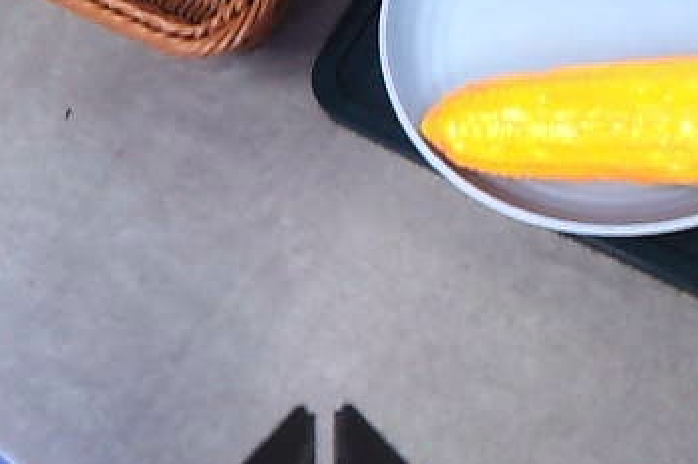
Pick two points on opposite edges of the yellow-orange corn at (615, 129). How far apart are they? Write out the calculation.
Physical span ≈ 4.3 cm
Endpoints: (615, 63), (615, 179)
Span in the image = 179 - 63 = 116 px
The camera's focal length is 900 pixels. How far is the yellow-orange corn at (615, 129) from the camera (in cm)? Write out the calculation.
Depth = focal length * physical span / span in the image = 900 * 4.3 / 116 = 33.4 cm
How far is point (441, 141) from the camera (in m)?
0.36
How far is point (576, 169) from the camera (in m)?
0.34
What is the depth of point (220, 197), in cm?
42.7
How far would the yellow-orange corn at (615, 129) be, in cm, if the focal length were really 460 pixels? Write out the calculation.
Depth = focal length * physical span / span in the image = 460 * 4.3 / 116 = 17.1 cm
